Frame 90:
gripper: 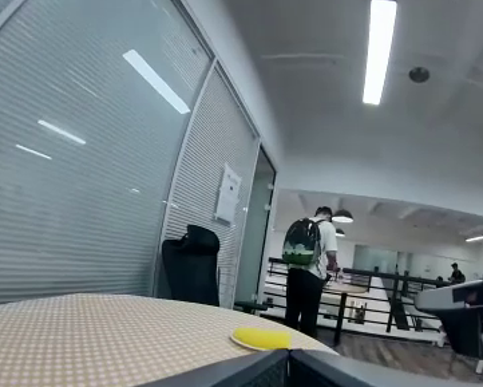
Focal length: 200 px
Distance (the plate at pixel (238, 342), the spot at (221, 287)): 1.42 m.
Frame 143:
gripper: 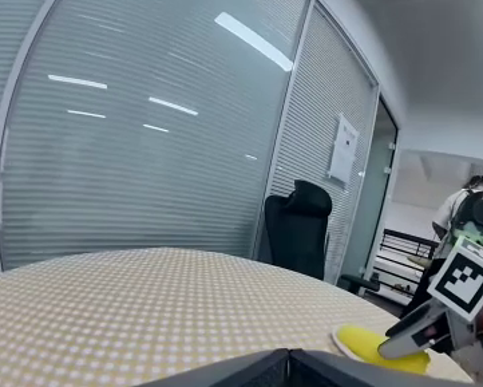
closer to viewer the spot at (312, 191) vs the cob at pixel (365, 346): The cob at pixel (365, 346).
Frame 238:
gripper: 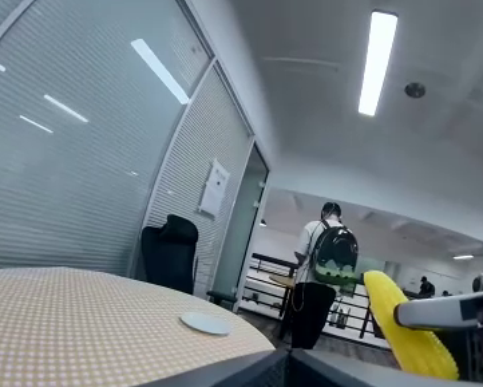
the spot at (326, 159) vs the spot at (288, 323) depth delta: 1.14 m.
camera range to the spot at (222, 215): 2.16 m.
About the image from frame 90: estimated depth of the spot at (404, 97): 2.40 m.
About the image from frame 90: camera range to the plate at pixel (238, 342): 0.43 m.
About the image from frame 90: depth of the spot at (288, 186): 3.21 m.
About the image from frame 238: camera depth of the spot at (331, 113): 3.10 m.
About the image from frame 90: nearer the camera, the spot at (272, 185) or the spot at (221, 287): The spot at (221, 287).
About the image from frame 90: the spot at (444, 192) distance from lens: 2.23 m.
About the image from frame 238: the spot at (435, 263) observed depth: 3.22 m.
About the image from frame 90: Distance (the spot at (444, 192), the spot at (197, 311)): 3.64 m.
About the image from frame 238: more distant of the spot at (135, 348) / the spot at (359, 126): The spot at (359, 126).
